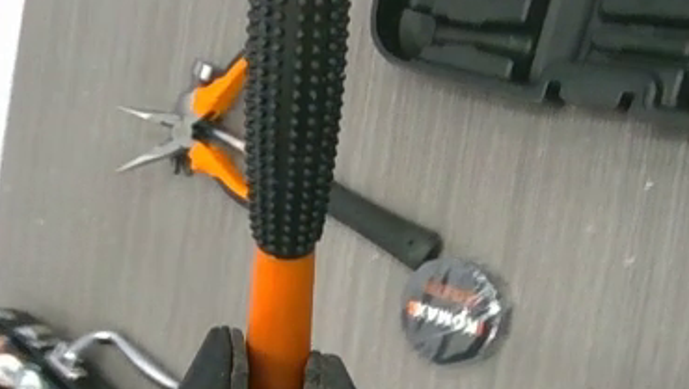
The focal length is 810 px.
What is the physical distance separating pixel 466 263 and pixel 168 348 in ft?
0.770

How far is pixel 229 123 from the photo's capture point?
516 mm

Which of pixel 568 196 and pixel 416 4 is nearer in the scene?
pixel 568 196

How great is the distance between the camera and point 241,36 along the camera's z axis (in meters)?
0.525

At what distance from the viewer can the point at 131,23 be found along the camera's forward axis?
592 mm

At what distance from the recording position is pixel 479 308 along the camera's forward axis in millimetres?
382

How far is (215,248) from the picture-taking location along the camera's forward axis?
516 mm

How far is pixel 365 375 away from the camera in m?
0.437

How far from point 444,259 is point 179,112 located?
222 mm

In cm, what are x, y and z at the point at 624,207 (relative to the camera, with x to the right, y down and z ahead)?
(12.6, 0.7, 37.0)

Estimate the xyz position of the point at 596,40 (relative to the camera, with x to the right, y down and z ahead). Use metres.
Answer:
(0.109, -0.066, 0.361)

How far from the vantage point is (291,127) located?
11.0 centimetres

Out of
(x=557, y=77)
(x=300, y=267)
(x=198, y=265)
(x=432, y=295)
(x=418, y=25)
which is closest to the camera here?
(x=300, y=267)

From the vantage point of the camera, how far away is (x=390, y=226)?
1.395ft

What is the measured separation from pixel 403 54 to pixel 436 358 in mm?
158

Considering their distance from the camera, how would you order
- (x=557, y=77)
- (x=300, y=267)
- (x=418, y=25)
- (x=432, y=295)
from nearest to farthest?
(x=300, y=267), (x=557, y=77), (x=432, y=295), (x=418, y=25)

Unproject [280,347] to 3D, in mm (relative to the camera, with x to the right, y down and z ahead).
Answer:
(-11, 25, 131)

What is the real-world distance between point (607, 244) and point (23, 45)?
51.6cm

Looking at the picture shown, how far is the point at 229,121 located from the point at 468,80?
18.2 centimetres

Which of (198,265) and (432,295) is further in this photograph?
(198,265)

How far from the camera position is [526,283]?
39.2 centimetres

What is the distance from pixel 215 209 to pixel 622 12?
0.900 feet

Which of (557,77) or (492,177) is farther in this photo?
(492,177)
